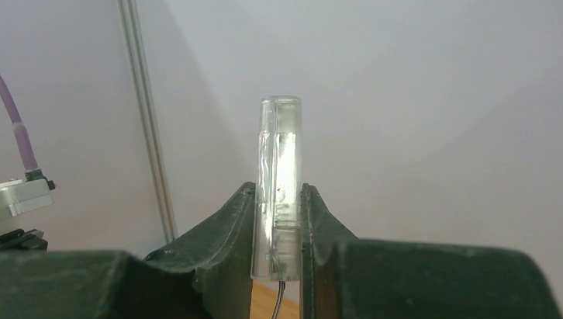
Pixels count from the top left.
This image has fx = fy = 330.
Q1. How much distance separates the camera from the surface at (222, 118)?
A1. ~763 mm.

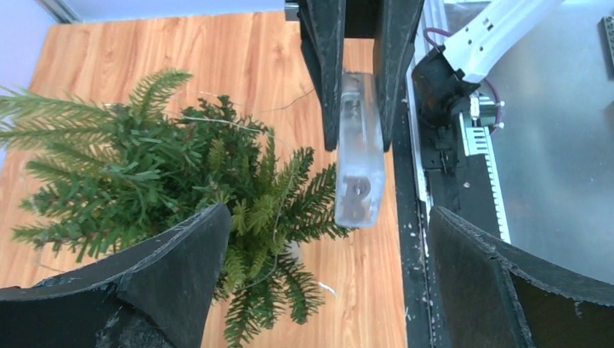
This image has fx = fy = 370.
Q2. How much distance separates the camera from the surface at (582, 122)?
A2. ~589 mm.

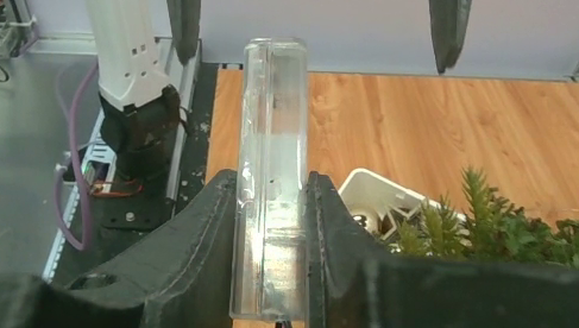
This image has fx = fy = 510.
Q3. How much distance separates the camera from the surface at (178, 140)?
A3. ~722 mm.

